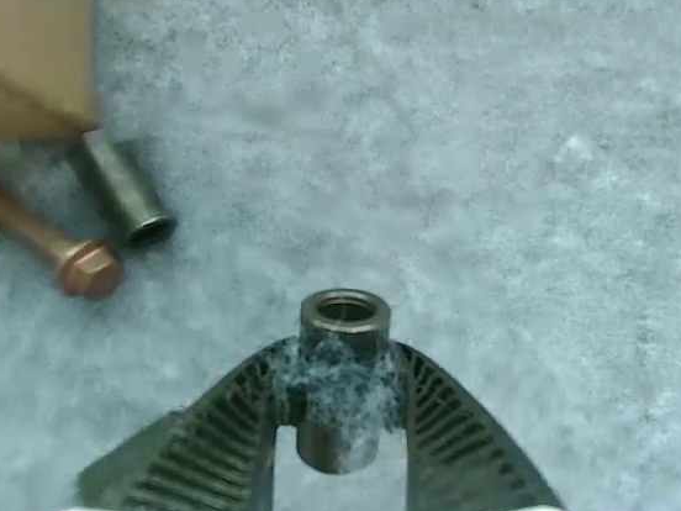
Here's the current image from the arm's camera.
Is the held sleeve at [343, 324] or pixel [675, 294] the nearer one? The held sleeve at [343, 324]
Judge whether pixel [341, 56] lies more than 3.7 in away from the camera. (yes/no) Yes
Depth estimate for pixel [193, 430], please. 0.093 m
